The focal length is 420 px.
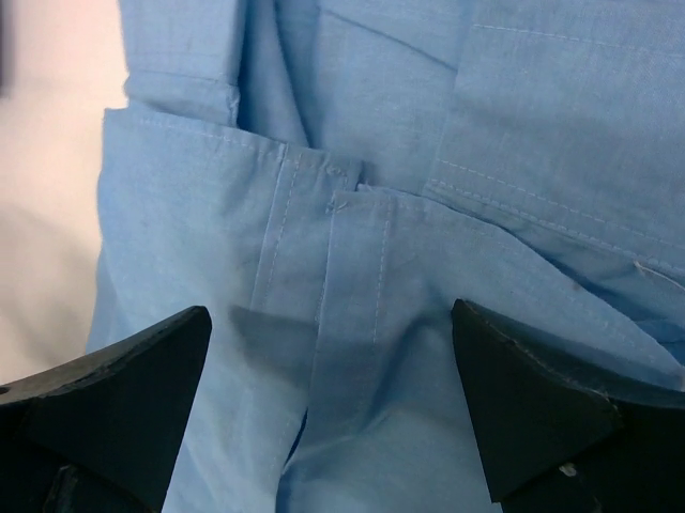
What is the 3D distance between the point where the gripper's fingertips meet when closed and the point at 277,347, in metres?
0.025

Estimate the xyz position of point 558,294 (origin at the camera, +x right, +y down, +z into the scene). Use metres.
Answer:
(0.061, 0.009, 0.115)

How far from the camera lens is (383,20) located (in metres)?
0.140

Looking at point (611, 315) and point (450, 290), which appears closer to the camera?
point (611, 315)

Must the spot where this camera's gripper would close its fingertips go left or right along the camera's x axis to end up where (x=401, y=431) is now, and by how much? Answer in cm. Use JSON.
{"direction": "right", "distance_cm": 2.6}

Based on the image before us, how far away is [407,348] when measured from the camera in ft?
0.467

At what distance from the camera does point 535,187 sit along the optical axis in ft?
0.388

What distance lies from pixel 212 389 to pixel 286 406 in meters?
0.039

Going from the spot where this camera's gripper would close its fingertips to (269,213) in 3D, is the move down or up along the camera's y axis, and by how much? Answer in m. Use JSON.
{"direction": "up", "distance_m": 0.037}

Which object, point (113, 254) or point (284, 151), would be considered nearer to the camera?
point (284, 151)

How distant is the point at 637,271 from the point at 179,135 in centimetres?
16.9

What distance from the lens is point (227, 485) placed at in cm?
18.3

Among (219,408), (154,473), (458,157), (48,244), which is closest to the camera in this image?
(154,473)

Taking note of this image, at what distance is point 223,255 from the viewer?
0.162 meters

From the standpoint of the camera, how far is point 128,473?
9.2 cm

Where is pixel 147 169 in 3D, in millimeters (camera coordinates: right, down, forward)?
(-87, -41, 186)

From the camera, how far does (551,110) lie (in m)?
0.113

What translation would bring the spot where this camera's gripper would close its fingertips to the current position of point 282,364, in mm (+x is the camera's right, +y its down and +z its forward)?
(-17, 20, 8)

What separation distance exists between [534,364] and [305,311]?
86mm

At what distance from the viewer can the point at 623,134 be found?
106 millimetres

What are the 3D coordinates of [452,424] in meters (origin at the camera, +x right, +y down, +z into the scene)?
(0.037, 0.055, 0.138)

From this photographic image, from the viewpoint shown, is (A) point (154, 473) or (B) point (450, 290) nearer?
(A) point (154, 473)

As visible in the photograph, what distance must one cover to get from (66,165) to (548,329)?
0.292 meters

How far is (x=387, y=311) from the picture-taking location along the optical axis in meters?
0.140

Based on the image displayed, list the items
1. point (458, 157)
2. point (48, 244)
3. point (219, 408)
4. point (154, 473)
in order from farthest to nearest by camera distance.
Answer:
1. point (48, 244)
2. point (219, 408)
3. point (458, 157)
4. point (154, 473)

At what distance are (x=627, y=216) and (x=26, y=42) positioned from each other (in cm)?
36.9

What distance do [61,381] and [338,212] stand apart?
93 mm
